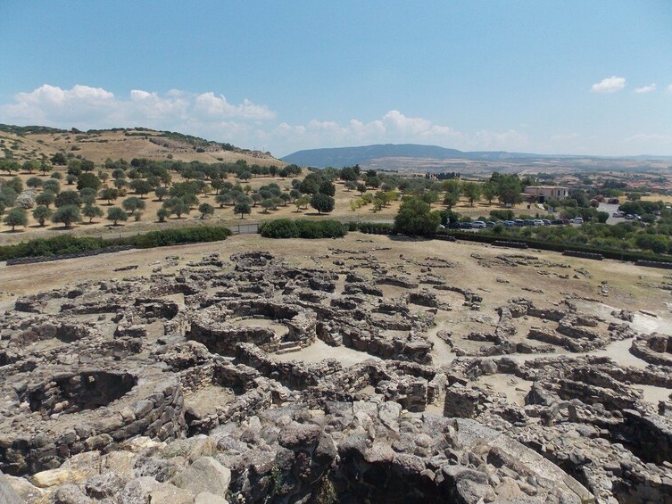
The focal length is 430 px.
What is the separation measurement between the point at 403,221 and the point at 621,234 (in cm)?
3174

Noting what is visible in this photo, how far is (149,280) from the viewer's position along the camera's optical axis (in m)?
31.6

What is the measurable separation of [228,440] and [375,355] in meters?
11.6

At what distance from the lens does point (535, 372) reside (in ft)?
59.6

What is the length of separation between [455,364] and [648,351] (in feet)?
35.5

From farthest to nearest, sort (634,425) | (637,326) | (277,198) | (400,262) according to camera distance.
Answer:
(277,198) > (400,262) > (637,326) > (634,425)

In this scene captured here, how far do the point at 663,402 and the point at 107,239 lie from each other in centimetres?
4868

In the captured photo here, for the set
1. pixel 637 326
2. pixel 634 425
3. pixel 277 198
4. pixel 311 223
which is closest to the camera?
pixel 634 425

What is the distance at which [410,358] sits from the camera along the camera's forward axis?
19235mm

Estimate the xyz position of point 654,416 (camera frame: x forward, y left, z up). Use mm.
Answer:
(12834, -9651, -4974)

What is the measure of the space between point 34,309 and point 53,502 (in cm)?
2255

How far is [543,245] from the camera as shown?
51.8m

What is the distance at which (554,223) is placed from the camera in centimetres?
7764

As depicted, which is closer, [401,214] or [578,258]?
[578,258]

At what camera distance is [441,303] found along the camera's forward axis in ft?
96.1

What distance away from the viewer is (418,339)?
819 inches

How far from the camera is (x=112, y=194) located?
2804 inches

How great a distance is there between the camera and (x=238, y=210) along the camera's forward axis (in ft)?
224

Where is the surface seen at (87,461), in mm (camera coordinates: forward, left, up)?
(8881, 5170, -4371)

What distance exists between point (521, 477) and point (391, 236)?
50016 millimetres

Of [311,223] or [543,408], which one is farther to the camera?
[311,223]

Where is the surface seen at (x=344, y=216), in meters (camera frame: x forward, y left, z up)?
(72.00, -1.37, 6.04)
